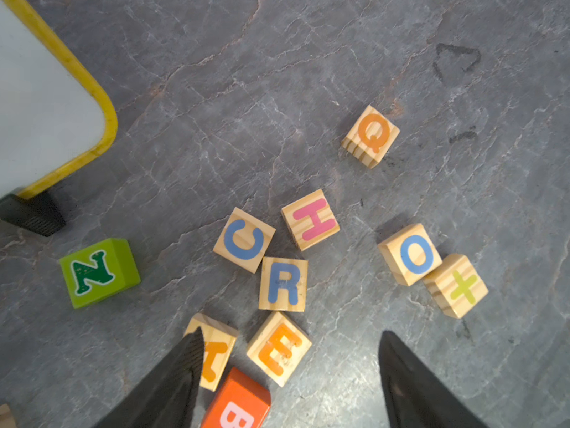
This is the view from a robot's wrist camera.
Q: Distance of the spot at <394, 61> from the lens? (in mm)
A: Depth: 198 millimetres.
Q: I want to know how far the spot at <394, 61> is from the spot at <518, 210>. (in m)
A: Looks like 0.151 metres.
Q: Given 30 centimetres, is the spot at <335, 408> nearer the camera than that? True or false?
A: true
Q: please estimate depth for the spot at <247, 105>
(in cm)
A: About 17.7 centimetres.
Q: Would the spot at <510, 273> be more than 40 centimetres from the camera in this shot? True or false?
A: false
